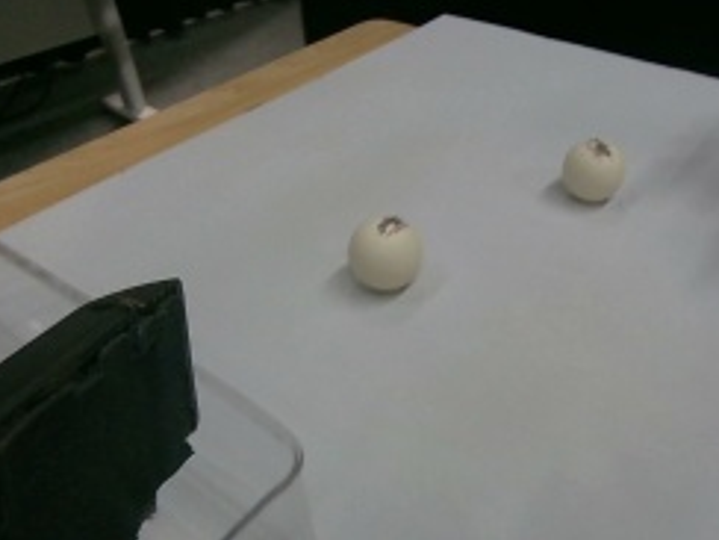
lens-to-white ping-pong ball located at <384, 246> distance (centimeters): 33
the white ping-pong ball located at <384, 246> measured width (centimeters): 4
